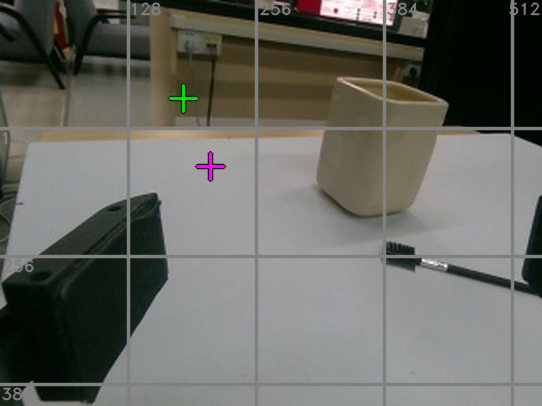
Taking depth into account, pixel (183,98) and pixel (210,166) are 4.4 feet apart.
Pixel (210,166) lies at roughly 1.3 feet from the camera.
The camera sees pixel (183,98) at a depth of 5.3 feet.
